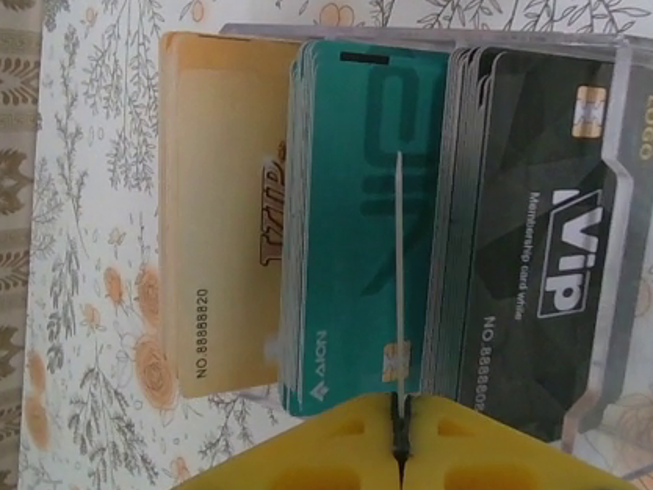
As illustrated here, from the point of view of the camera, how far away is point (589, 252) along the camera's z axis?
5.34 inches

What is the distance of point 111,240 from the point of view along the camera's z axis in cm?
35.0

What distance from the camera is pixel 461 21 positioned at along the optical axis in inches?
7.05

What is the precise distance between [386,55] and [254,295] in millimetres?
71

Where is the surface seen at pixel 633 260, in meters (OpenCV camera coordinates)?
(0.078, 0.004, 0.148)

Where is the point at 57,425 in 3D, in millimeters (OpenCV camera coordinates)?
(-182, 121, 442)

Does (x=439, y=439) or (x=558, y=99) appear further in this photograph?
(x=558, y=99)

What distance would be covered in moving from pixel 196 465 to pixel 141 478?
0.203 ft

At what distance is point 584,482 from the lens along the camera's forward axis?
64 millimetres

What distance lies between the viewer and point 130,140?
1.050ft

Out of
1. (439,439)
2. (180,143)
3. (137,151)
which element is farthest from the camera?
(137,151)

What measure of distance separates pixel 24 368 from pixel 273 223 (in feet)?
1.242

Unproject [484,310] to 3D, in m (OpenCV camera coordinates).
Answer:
(0.034, 0.014, 0.130)

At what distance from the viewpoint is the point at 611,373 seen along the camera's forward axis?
15.3 cm

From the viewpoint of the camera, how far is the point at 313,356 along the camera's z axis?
0.150m

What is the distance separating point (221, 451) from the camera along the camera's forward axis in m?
0.306

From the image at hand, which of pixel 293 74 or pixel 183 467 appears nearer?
pixel 293 74

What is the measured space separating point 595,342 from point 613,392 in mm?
22

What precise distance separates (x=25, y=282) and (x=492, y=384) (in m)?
0.438

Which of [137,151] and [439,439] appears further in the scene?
[137,151]

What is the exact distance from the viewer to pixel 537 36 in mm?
160

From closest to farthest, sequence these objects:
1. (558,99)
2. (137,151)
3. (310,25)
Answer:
(558,99), (310,25), (137,151)

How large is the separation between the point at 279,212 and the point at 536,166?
0.225ft
